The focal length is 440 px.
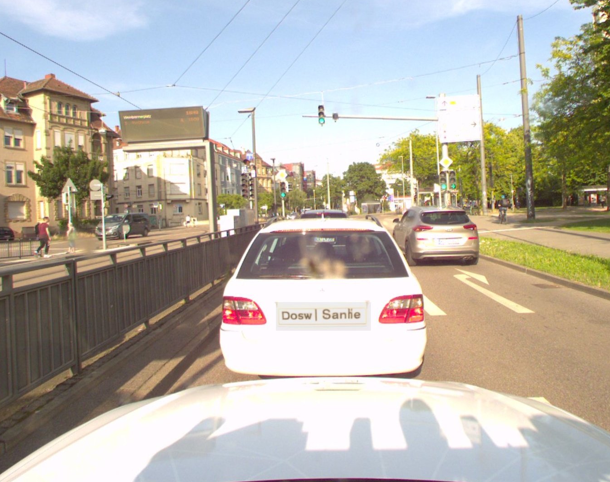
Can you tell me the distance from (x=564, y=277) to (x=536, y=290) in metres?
1.22

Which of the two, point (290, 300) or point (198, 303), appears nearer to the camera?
point (290, 300)

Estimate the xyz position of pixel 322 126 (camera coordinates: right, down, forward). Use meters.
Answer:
(0.78, -4.96, 18.88)

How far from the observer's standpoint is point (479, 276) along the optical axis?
9.74 metres

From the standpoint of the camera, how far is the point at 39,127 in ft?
157

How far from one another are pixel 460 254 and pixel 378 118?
9.68m

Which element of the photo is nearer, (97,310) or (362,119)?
(97,310)

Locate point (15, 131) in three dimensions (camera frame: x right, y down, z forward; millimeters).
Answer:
(-30434, -11552, 47167)

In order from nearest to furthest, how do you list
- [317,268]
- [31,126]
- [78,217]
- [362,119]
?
[317,268] < [362,119] < [78,217] < [31,126]

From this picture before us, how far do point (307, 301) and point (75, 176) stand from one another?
43.8 metres

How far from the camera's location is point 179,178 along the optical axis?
75.4 m

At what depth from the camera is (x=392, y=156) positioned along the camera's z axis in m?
67.8

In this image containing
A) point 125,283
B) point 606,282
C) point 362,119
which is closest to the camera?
point 125,283

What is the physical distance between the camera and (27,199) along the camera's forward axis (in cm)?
4835

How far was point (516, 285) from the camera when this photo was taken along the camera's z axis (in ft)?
28.4

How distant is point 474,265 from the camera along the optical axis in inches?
462

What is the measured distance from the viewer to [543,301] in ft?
23.1

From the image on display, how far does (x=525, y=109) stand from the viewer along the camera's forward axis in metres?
28.4

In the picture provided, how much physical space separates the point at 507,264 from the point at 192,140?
8.31 meters

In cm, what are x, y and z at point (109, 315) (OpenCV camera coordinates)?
(-188, 69, 440)

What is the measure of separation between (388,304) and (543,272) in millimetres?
7544

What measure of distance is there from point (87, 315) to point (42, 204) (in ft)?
169

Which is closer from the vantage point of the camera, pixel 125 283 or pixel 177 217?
pixel 125 283
